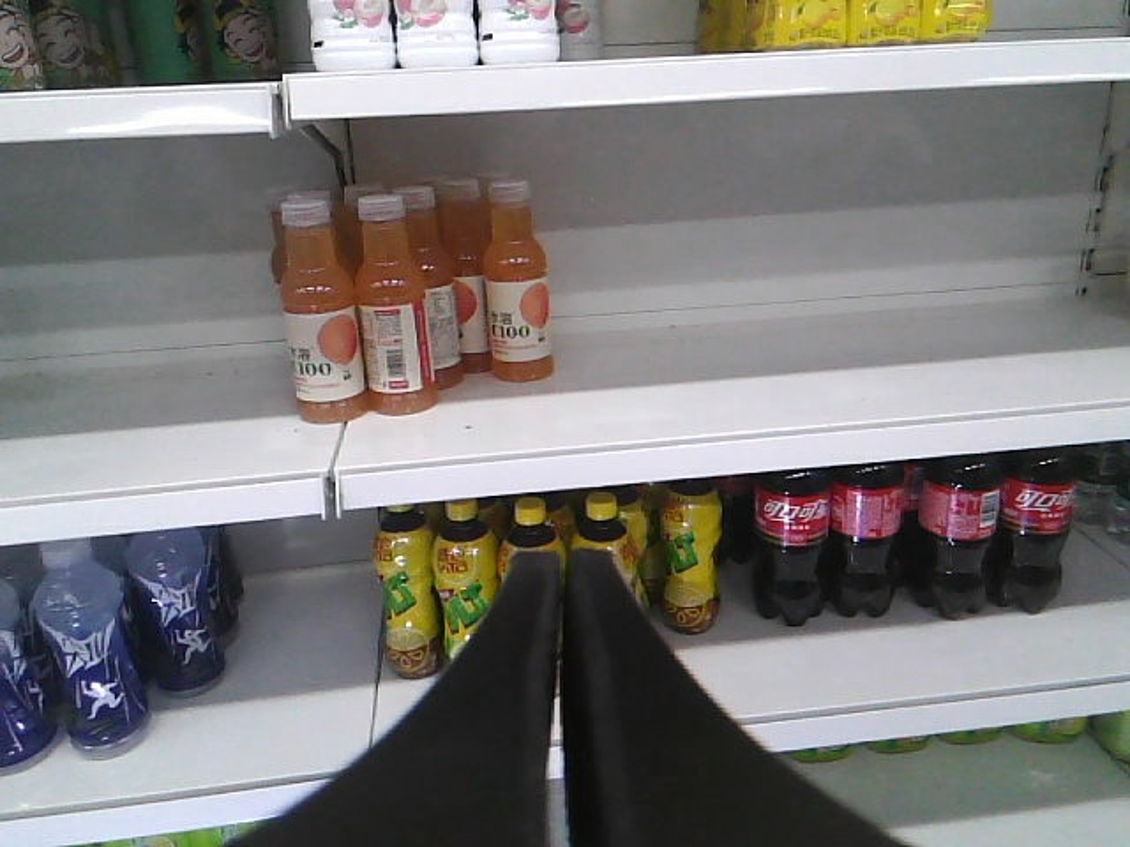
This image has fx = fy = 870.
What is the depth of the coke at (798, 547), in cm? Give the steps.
Physical size ~ 6.3 cm
Edge pixels: (760, 546), (820, 548)
Size in pixels = sqrt((820 - 760)**2 + (548 - 546)**2) = 60 px
Depth = focal length * physical size / size in pixels = 870 * 6.3 / 60 = 91.3 cm
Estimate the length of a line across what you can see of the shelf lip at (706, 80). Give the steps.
Physical size ~ 2.8 cm
Edge pixels: (705, 57), (707, 99)
Size in pixels = sqrt((707 - 705)**2 + (99 - 57)**2) = 42 px
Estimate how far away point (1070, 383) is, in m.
0.821
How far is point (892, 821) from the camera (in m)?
1.034
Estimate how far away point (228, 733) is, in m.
0.864
